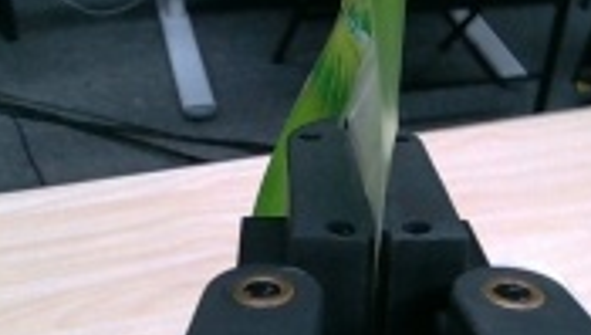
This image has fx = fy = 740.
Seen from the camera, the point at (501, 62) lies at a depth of 167 cm.
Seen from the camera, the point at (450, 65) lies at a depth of 168 cm.
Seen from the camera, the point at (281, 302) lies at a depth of 7 cm.
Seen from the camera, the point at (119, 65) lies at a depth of 164 cm.
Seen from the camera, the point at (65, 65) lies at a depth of 162 cm.
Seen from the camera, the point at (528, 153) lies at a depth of 55 cm.
